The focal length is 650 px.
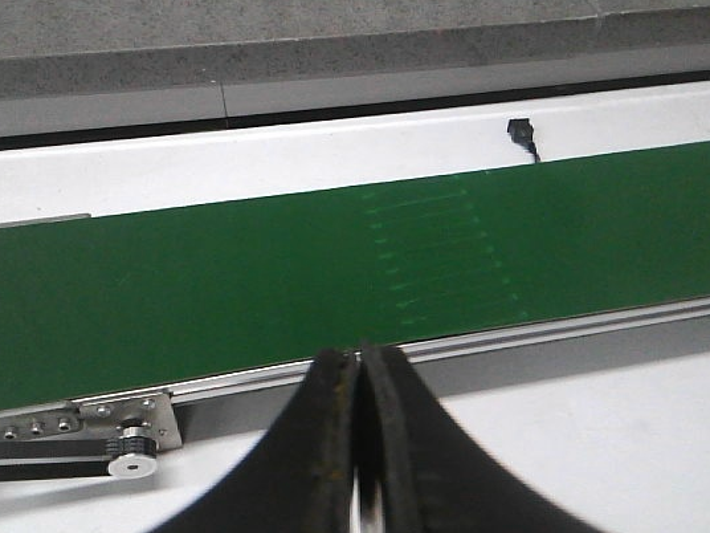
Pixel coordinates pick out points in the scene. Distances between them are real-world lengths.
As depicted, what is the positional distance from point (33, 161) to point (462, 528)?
2.087 feet

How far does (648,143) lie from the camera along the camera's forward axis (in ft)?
2.113

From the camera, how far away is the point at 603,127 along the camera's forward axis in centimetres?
65.9

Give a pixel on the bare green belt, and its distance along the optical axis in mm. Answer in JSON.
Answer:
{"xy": [329, 285], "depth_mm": 430}

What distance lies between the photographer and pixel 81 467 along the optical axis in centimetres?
37.9

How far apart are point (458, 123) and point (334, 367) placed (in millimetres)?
584

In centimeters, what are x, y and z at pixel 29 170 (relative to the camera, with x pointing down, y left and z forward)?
(-8.8, 29.9, 59.8)

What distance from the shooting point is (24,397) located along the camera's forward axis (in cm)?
37.1

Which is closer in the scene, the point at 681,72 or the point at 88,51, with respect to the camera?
the point at 88,51

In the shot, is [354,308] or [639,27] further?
[639,27]

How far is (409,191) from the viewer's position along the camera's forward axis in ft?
1.610

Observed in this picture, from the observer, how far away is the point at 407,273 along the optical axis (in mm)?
438

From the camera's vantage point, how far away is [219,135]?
0.639 metres

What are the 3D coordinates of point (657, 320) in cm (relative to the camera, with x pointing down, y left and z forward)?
(3.5, -19.9, 43.3)

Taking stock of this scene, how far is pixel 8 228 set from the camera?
45.7 centimetres

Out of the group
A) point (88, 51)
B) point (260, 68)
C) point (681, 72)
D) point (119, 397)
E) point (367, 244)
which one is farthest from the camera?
point (681, 72)

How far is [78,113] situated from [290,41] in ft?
0.694

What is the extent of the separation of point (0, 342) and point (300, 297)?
180 millimetres
